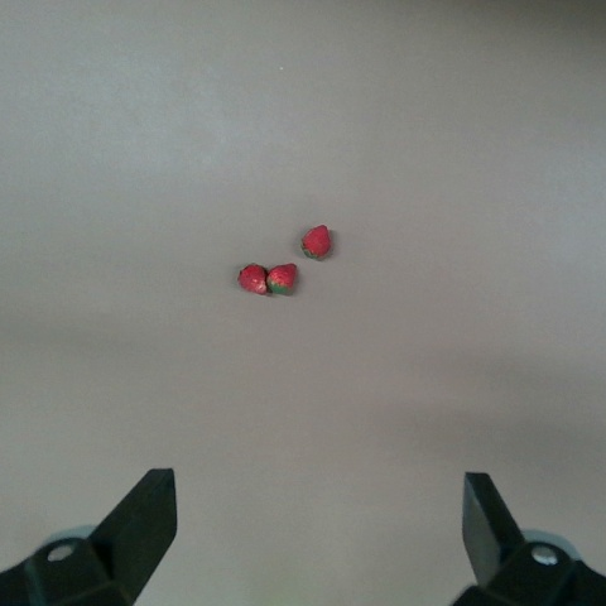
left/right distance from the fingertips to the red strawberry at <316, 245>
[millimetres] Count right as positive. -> -31
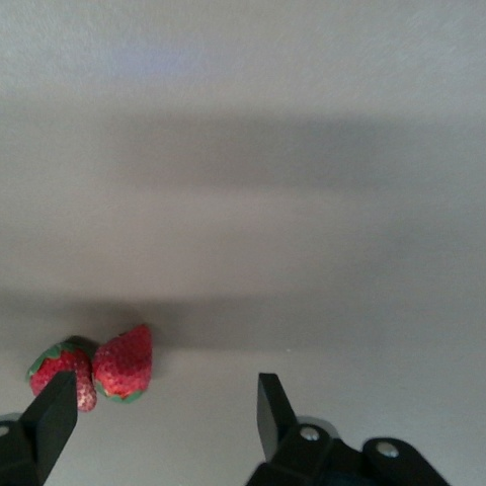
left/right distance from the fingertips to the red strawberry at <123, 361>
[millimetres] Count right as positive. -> -25
